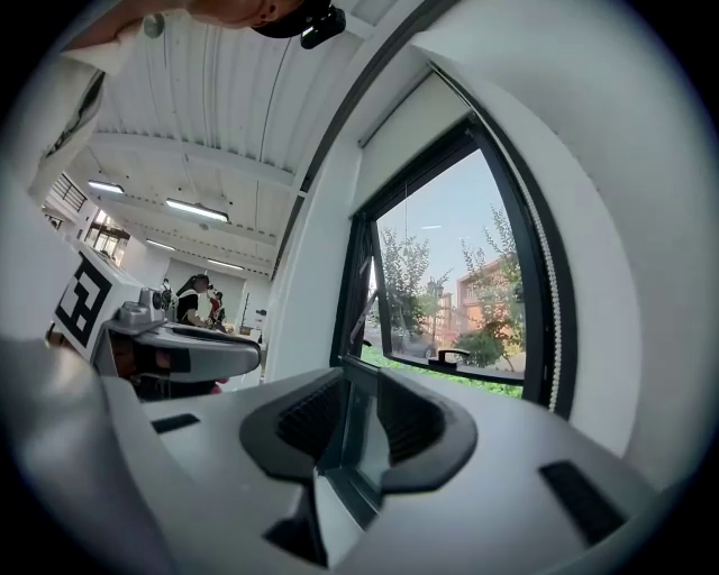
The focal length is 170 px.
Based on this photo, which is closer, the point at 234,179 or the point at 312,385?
the point at 312,385

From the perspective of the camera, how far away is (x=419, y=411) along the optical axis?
6.8 cm

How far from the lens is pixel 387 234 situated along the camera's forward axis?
0.89 metres

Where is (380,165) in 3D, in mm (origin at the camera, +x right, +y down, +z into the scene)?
(98, -576, 724)

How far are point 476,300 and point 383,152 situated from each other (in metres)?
0.81

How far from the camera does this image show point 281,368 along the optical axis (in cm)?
60.5

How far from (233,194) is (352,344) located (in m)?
2.89

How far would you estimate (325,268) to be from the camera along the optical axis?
2.598 ft

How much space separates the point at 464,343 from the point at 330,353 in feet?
1.81

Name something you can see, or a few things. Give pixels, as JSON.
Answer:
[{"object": "chain", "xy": [551, 281]}]

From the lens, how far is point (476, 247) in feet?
1.57

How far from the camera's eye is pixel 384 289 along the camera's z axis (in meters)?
0.87

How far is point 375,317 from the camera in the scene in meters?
0.87

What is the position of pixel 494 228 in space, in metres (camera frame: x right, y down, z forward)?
(0.413, -0.169, 0.425)

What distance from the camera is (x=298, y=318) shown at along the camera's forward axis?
0.68 metres

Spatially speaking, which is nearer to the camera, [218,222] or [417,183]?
[417,183]

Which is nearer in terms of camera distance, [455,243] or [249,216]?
[455,243]

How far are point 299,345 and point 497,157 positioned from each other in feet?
2.98
